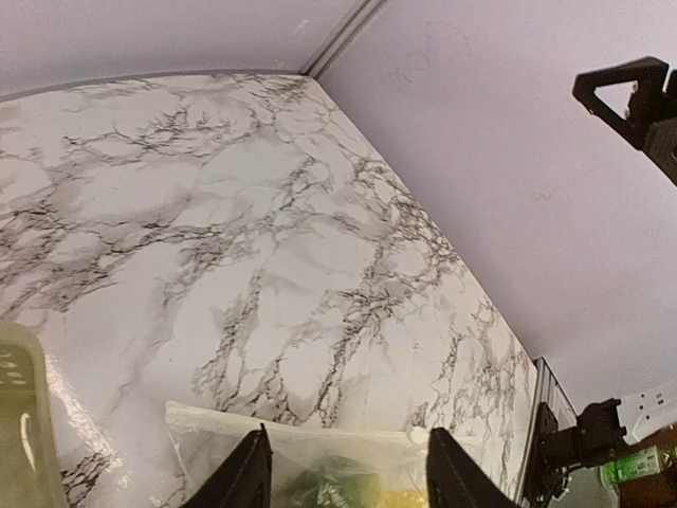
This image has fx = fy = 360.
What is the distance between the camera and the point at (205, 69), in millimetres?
437
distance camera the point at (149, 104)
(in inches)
12.7
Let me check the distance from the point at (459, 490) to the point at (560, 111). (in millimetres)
576
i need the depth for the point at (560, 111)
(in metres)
0.459
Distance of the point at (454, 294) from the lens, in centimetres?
52.1
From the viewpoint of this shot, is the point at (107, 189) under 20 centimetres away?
no
